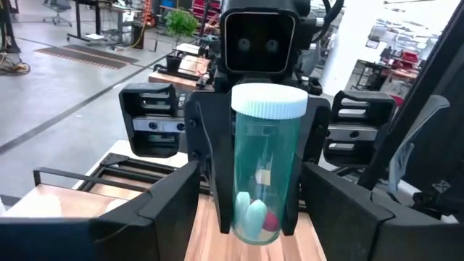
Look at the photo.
<question>Can you tell me the distance from the gripper's fingers to the white cap near x=264, y=101?
A. 4.2 cm
B. 7.2 cm
C. 2.5 cm
D. 1.4 cm</question>
<answer>A.</answer>
